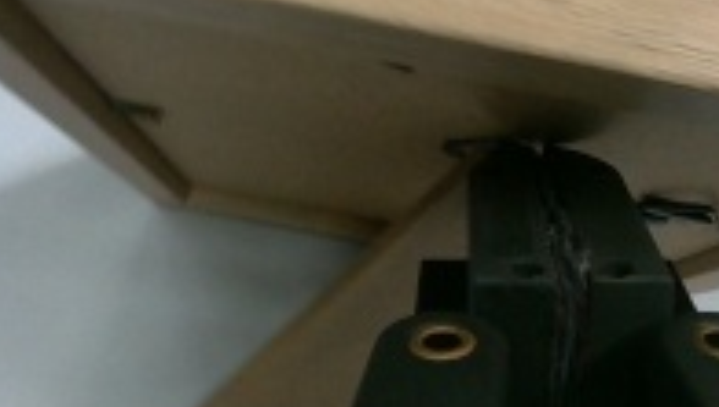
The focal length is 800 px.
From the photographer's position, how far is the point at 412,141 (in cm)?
11.0

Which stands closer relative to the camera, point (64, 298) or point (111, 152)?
point (111, 152)

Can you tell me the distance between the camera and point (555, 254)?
80 millimetres

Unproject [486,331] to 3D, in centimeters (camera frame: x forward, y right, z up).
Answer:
(7.1, 1.2, -1.2)

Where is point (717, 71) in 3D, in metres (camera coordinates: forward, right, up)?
(0.078, 0.037, 0.014)

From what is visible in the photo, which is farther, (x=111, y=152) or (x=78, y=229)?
(x=78, y=229)

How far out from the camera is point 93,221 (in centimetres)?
18.3

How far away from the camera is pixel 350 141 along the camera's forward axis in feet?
0.383

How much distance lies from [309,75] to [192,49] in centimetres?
1.5

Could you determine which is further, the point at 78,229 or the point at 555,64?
the point at 78,229

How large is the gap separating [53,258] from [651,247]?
0.136 metres

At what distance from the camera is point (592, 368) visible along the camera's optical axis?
0.075m

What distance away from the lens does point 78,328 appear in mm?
168

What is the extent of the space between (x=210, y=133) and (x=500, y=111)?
0.064 m

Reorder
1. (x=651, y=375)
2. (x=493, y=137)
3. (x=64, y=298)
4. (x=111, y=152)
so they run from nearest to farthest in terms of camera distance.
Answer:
(x=651, y=375), (x=493, y=137), (x=111, y=152), (x=64, y=298)

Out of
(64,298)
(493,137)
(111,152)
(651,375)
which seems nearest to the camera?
(651,375)

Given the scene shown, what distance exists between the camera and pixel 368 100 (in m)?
0.112

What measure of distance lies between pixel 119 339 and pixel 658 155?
0.377ft

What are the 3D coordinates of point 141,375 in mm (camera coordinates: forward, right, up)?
(163, -42, -34)

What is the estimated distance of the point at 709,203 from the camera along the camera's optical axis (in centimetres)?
12.0

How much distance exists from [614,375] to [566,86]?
28 mm

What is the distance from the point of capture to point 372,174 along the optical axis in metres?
0.140

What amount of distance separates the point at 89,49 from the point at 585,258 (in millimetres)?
73
